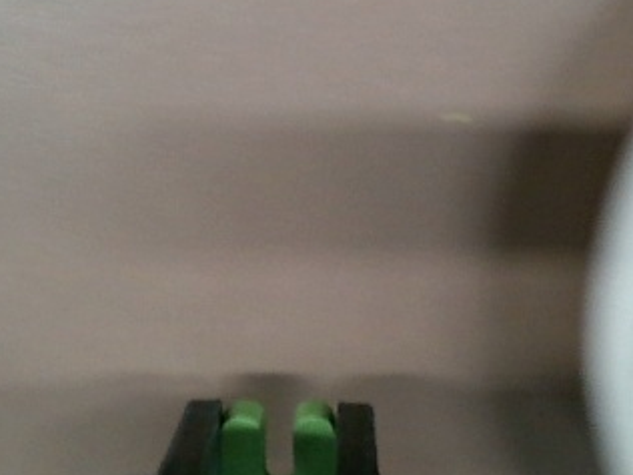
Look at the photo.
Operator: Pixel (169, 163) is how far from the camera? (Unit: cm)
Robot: The depth is 17.1 centimeters.
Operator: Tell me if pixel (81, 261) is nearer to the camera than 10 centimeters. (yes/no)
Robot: no
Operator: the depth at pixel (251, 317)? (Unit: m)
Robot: The depth is 0.180 meters.
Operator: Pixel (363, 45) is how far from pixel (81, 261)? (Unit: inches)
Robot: About 3.1 inches apart.
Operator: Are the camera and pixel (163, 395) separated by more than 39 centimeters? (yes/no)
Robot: no
